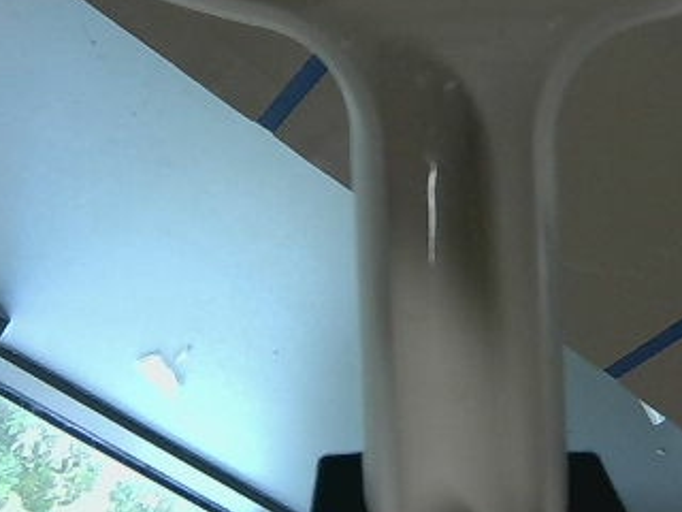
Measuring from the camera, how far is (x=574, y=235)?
0.487 metres

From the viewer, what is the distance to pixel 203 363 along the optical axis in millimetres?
1803

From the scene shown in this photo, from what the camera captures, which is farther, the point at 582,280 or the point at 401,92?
the point at 582,280

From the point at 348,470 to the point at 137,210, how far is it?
145.7 cm

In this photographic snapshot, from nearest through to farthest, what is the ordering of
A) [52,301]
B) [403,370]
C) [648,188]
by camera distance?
1. [403,370]
2. [648,188]
3. [52,301]

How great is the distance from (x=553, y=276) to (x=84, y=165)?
4.767ft

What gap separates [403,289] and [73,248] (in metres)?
1.590

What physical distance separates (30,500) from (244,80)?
162.7 centimetres

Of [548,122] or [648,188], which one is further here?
[648,188]

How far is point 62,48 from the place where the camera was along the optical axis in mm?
1385

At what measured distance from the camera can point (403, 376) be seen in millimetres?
147

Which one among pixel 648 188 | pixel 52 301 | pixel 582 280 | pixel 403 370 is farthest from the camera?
pixel 52 301

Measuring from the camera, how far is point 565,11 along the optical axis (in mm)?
159

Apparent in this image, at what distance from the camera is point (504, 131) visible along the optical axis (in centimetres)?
15.0

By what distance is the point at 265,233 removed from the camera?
1.543 metres

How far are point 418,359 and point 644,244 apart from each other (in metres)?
0.362

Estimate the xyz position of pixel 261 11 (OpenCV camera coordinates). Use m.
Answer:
(-0.014, -0.041, 0.164)

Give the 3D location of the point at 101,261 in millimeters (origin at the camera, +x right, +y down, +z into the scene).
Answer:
(-400, 7, 1677)

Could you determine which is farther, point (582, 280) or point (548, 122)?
point (582, 280)

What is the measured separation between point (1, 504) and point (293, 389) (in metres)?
0.576

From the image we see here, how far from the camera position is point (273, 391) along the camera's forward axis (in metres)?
1.814

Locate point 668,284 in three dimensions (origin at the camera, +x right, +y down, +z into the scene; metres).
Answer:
(0.165, 0.015, 0.496)

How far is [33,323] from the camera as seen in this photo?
6.006 ft
